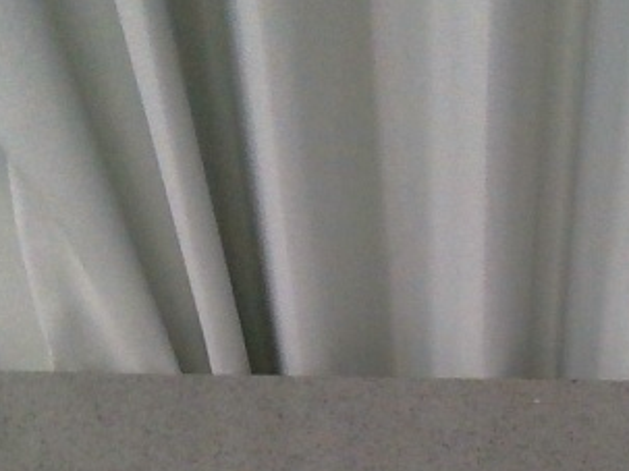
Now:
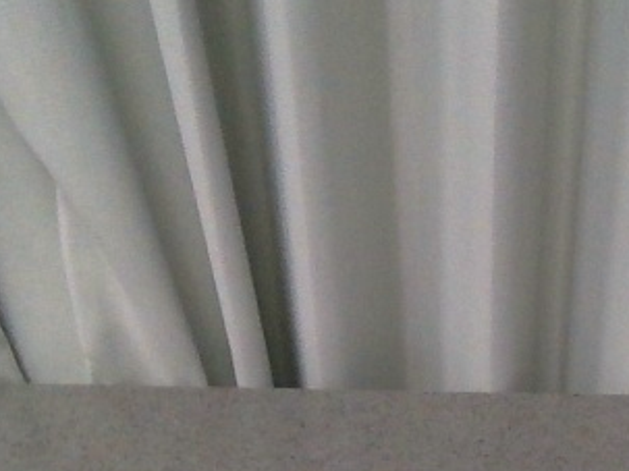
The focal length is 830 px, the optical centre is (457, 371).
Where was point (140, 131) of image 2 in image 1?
[97, 97]
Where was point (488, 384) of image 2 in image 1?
[481, 370]
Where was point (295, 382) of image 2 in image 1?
[274, 368]
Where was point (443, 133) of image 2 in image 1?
[430, 99]
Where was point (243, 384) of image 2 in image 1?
[218, 371]
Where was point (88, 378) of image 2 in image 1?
[50, 365]
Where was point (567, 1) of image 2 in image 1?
out of view
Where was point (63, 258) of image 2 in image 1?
[19, 236]
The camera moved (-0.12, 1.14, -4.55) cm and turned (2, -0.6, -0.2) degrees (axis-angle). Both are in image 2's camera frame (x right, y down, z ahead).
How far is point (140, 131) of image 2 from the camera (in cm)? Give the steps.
In image 1: (97, 97)
Lens distortion: small
With the camera's turn undone = (97, 97) rotated by (-2, 0.6, 0.2) degrees = (112, 129)
Disparity in x = 112 − 140 = -28 px
Pixels from centre = 112 − 457 = -345 px
Depth = (focal length × move right − pixels from centre × move ahead) ÷ disparity = (830 × (-0.12) − (-345) × (-4.55)) ÷ (-28) = (-99.6 − 1569.75) ÷ (-28) = -1669.35 ÷ (-28) = 59.6 cm
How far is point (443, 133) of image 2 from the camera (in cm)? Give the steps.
In image 1: (430, 99)
Lens distortion: small
With the camera's turn undone = (430, 99) rotated by (-2, 0.6, 0.2) degrees = (440, 131)
Disparity in x = 440 − 443 = -3 px, too small to triangulate
Depth by eye ≈ 60.4 cm
